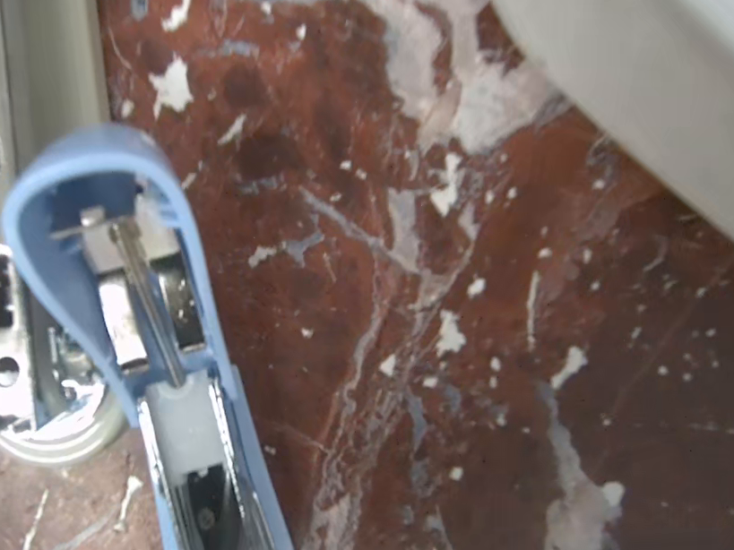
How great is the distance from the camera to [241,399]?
0.127m

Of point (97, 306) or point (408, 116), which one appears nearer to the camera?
point (97, 306)

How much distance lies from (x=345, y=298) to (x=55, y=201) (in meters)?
0.071

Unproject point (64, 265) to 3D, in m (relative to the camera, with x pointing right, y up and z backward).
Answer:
(-0.049, 0.001, -0.091)

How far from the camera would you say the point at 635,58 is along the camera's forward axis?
10.6 centimetres

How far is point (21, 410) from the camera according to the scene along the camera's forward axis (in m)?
0.101

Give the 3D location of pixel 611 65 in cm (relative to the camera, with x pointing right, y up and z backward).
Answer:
(4.1, 3.4, -11.4)

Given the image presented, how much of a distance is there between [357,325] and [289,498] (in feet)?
0.132

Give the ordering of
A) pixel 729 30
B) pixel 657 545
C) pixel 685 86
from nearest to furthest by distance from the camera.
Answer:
pixel 729 30
pixel 685 86
pixel 657 545

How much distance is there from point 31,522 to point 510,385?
0.375 ft

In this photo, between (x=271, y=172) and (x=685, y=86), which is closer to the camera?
(x=685, y=86)

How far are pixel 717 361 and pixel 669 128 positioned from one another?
64 mm

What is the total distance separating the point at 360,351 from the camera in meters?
0.141

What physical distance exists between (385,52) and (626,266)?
0.072 m

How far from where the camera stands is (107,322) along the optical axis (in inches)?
4.08

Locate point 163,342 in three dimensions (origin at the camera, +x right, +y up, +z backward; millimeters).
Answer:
(-39, -12, -110)

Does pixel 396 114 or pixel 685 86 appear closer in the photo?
pixel 685 86

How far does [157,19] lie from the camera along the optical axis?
0.131m

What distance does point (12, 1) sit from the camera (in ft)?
0.343

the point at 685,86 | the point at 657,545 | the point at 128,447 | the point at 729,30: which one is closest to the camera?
the point at 729,30

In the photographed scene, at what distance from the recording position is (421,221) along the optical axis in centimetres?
14.3

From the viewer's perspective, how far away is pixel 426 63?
14.2 centimetres

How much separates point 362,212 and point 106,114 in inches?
2.40
